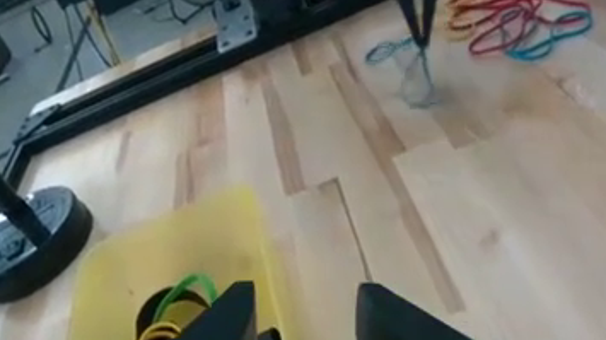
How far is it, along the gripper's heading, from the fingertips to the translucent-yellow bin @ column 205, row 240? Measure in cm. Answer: Approx. 25.4 cm.
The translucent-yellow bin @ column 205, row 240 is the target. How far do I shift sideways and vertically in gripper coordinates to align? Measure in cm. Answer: Left: 4.7 cm; down: 9.3 cm.
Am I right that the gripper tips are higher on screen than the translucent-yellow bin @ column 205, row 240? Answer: No.
